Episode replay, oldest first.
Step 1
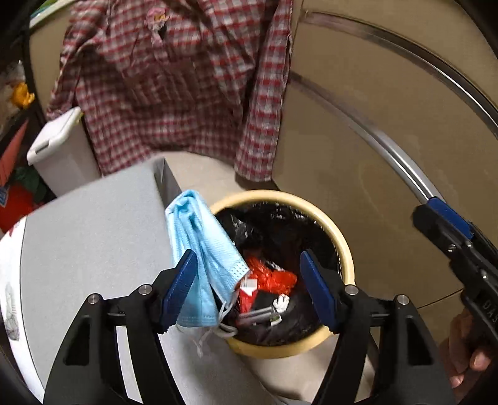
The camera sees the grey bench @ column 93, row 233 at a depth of 22.1 centimetres.
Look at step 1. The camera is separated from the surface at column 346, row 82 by 26.6 centimetres.
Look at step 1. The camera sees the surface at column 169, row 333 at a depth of 17.0 centimetres.
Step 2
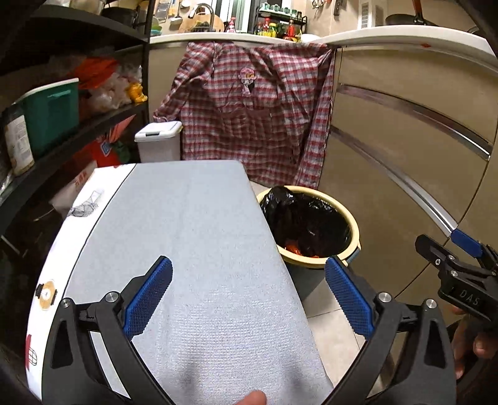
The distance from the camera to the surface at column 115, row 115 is 51.5 centimetres.
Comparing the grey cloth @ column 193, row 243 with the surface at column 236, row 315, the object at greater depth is the grey cloth @ column 193, row 243.
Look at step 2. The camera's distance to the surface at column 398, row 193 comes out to 36.5 centimetres.
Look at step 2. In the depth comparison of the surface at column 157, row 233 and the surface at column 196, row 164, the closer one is the surface at column 157, row 233.
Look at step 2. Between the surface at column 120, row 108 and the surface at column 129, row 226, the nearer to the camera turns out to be the surface at column 129, row 226.
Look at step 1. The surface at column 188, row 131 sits 71.0 centimetres from the camera.
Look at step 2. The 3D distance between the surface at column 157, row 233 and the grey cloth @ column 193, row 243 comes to 7.5 centimetres.
